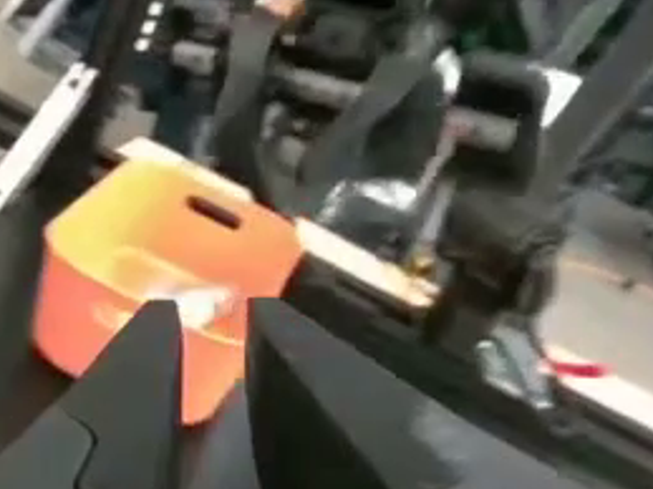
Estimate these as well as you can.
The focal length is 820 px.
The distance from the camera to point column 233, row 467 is forty-nine centimetres.
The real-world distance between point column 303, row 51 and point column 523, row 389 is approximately forty centimetres.
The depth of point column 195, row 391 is forty-seven centimetres.
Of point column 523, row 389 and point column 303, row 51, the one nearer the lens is point column 303, row 51.
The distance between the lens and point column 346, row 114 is thirty-five centimetres.
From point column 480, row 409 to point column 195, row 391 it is thirty centimetres.
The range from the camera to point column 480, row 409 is sixty-nine centimetres.
